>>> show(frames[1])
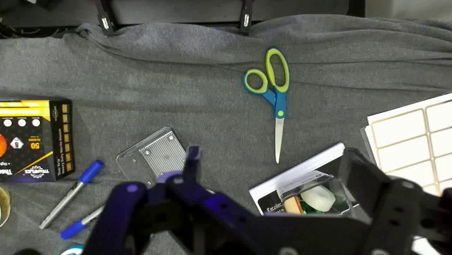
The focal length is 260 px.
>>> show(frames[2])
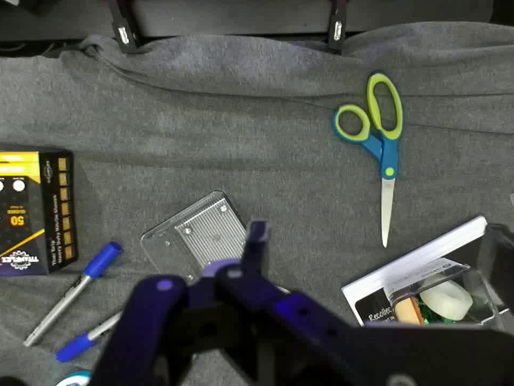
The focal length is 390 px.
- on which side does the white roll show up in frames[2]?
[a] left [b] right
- b
